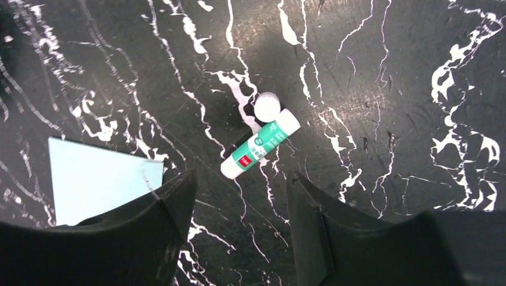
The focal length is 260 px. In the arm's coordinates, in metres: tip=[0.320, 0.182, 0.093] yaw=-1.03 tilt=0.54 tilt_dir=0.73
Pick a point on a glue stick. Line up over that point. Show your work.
Glue stick: at (261, 145)
Where the gripper would land: (251, 141)
Error right in the image: about 0.008 m
Error up in the image: about -0.002 m
Image right, in the arm's axes = (cos(yaw), sin(yaw)) = (cos(-1.03), sin(-1.03)) = (0.515, -0.857)
Image up, in the arm's axes = (-sin(yaw), cos(yaw)) = (0.857, 0.515)
Move = error right * image right + error up * image up = 0.008 * (0.515, -0.857) + (-0.002) * (0.857, 0.515) = (0.002, -0.008) m
New position = tip + move = (0.320, 0.182) + (0.002, -0.008) = (0.322, 0.174) m
Distance to move = sqrt(0.002^2 + (-0.008)^2) = 0.008 m
Lined up to begin with (within 0.02 m)? 0.008 < 0.02, so yes
